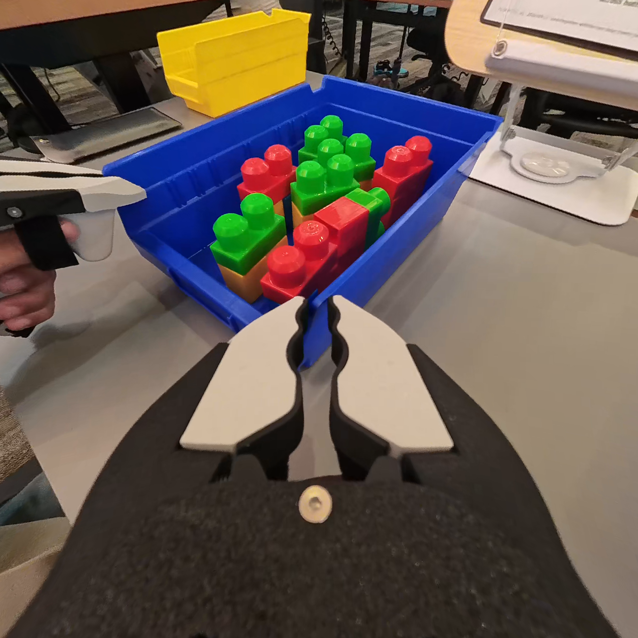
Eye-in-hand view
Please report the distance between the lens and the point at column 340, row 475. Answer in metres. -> 0.178m
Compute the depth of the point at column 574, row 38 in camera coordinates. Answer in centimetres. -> 25.1cm
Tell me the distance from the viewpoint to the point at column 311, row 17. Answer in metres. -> 1.081m
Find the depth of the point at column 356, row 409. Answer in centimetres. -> 7.2cm
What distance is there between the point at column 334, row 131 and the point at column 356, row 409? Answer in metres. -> 0.329m
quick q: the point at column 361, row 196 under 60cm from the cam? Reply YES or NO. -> YES
